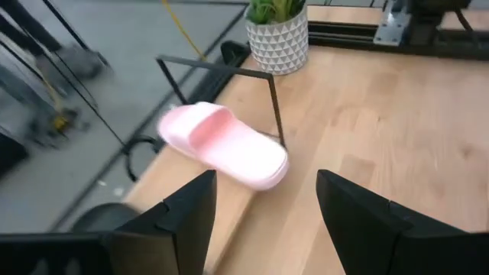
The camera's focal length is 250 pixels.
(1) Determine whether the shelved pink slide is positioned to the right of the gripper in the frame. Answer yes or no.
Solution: no
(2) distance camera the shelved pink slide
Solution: Around 39.3 cm.
